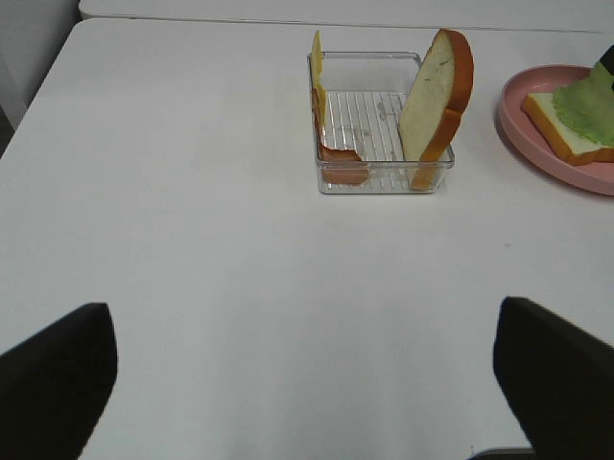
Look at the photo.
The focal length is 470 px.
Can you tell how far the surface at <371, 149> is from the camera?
53 cm
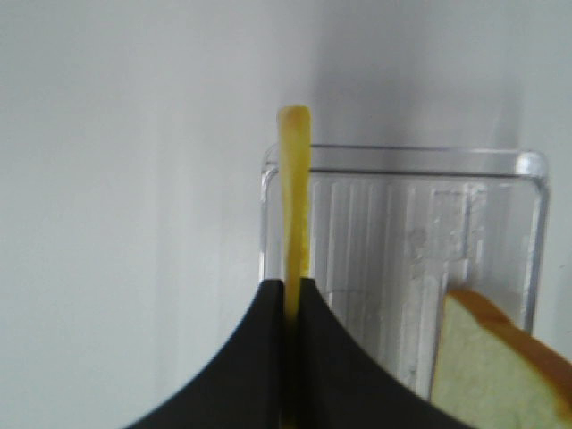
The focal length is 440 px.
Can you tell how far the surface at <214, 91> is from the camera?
25 cm
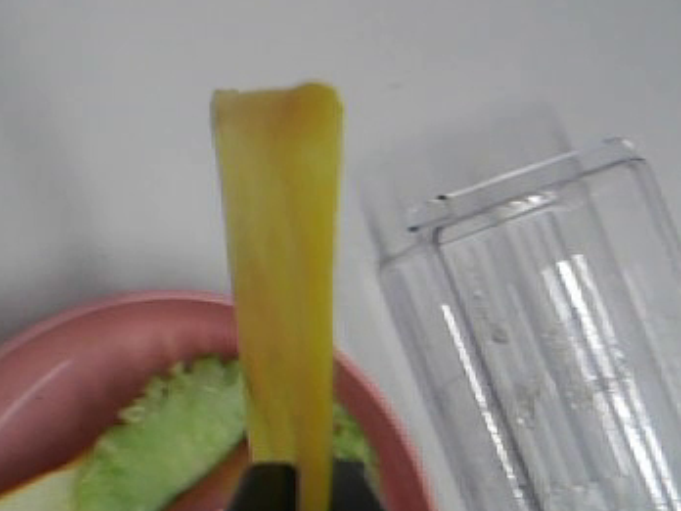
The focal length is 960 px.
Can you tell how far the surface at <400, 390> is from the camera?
42 cm
